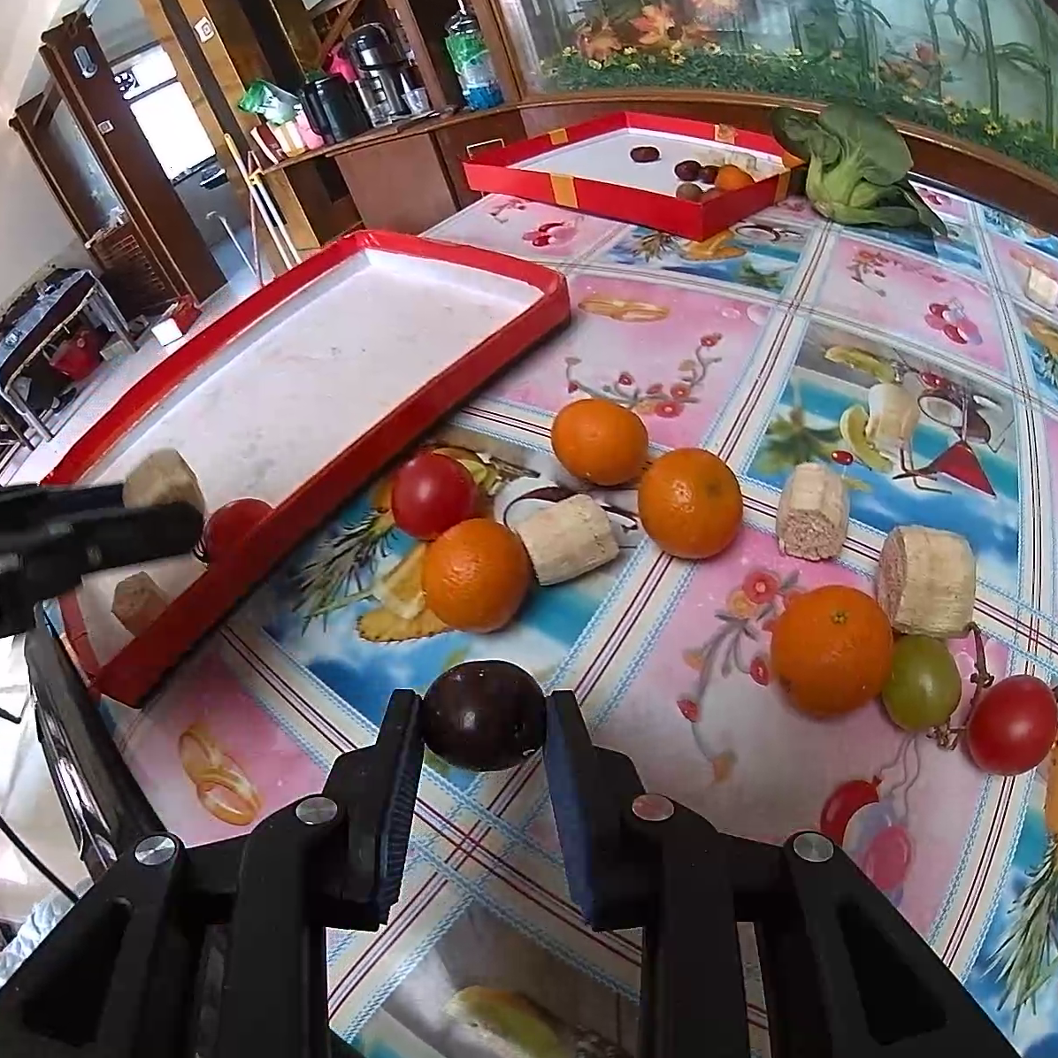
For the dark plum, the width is 26 mm.
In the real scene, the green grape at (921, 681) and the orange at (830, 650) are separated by 33 mm, point to point.
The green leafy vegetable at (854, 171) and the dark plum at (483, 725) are 449 mm apart.
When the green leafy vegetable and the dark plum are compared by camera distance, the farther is the green leafy vegetable.
